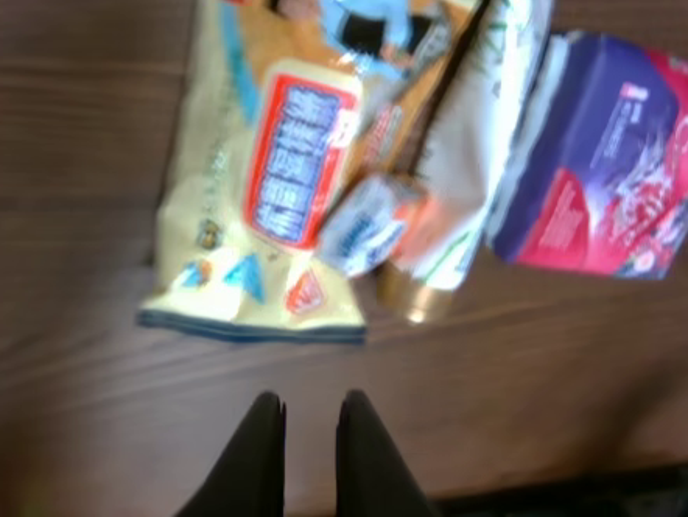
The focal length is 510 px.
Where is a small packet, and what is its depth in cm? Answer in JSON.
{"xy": [372, 221], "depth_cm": 25.1}
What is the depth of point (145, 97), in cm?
27.1
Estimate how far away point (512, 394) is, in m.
0.417
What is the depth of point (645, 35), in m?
0.311
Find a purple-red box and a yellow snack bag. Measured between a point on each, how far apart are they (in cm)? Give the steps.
Purple-red box: at (621, 161), depth ≈ 27.5 cm
Yellow snack bag: at (263, 161), depth ≈ 26.2 cm
Gap in the image plane ≈ 19.5 cm
Depth gap = 27.5 − 26.2 = 1.3 cm
Distance = √(gap in the image plane² + depth gap²) = √(19.5² + 1.3²) = 19.5 cm
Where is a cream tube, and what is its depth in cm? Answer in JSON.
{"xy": [473, 144], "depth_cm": 27.6}
